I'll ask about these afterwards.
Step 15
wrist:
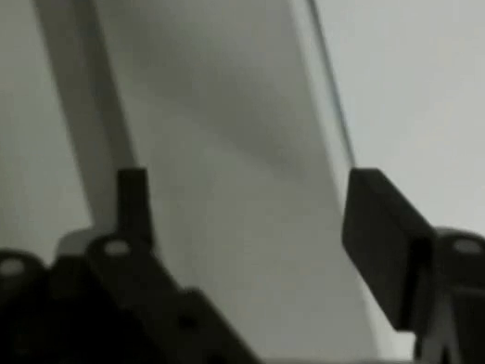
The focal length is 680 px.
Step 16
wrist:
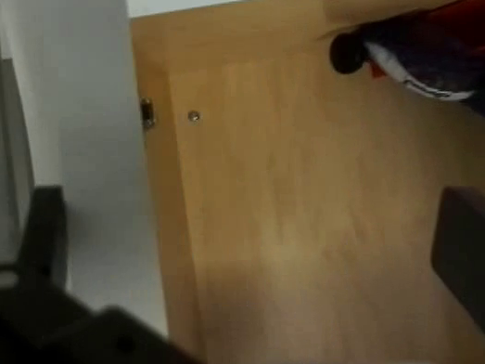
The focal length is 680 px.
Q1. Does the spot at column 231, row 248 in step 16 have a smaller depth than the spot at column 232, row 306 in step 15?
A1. no

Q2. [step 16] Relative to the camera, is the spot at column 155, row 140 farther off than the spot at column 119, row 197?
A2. yes

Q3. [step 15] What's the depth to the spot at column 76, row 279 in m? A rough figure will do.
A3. 0.12m

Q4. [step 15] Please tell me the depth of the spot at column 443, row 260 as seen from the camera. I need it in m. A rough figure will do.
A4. 0.13m

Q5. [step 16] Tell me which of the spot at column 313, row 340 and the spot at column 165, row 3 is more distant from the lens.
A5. the spot at column 313, row 340

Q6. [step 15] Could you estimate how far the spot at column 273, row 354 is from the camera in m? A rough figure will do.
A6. 0.21m

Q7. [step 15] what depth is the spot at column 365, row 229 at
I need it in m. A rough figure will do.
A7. 0.16m

